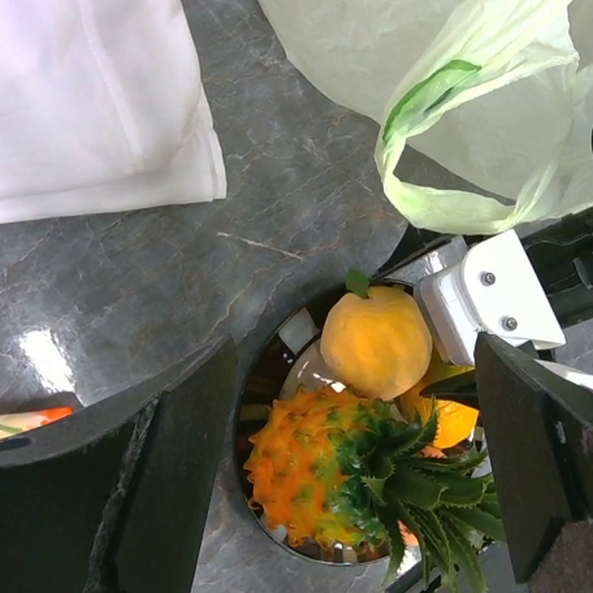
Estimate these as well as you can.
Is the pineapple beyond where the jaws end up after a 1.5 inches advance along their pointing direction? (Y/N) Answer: N
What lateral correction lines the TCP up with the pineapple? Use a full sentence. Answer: Seen from the wrist camera, the pineapple is offset from the fingertips by 0.3 inches left.
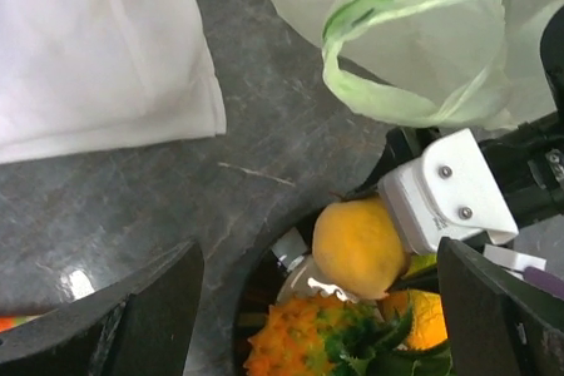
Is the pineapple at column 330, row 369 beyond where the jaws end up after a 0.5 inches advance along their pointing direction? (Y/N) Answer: Y
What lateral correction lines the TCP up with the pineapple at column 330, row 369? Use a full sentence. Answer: Seen from the wrist camera, the pineapple at column 330, row 369 is offset from the fingertips by 0.2 inches right.
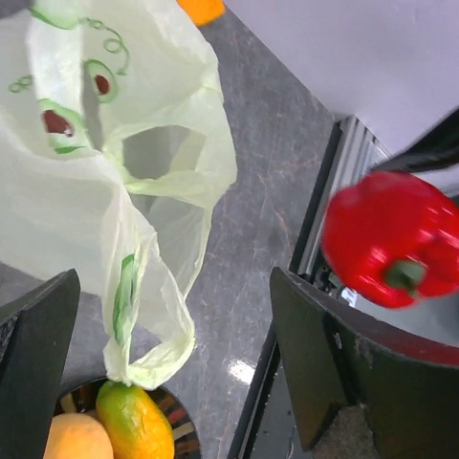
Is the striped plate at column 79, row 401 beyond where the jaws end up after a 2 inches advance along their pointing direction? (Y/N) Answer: N
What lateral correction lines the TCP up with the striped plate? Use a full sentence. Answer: Seen from the wrist camera, the striped plate is offset from the fingertips by 3.9 inches left.
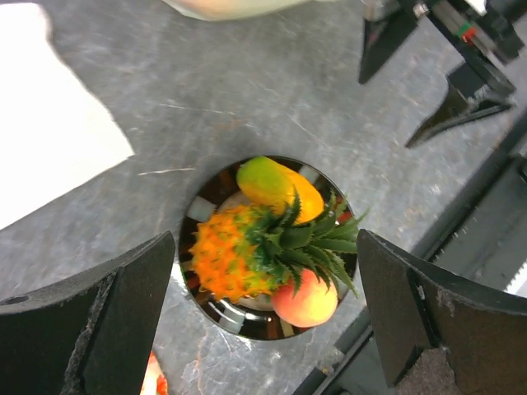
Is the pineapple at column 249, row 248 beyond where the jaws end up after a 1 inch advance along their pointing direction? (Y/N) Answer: Y
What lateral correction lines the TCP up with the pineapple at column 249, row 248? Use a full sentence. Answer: Seen from the wrist camera, the pineapple at column 249, row 248 is offset from the fingertips by 0.6 inches left.
